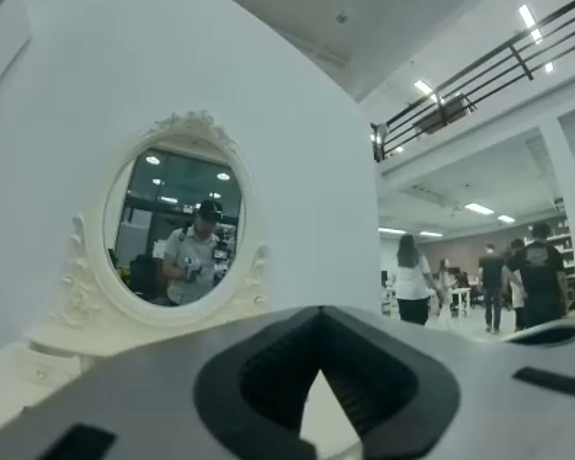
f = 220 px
How far do you reckon the point at x=235, y=194 is from the point at x=216, y=205? [metres] Leave out the unit. 0.07
Depth of the point at x=216, y=205 from the viewer? [metres] Leave out the unit. 0.69
How far away does the point at x=367, y=99 sit from the point where this was shot? [metres] Leave out the unit. 3.72
Distance of the point at x=235, y=194 from the lens? [metres] Leave out the unit. 0.72
Please estimate how far the point at x=297, y=21 lies from the point at x=195, y=12. [metres] Leave out the unit. 3.10
What distance separates the point at x=248, y=5 from the point at x=425, y=125? [metres] Leave out the unit. 3.32
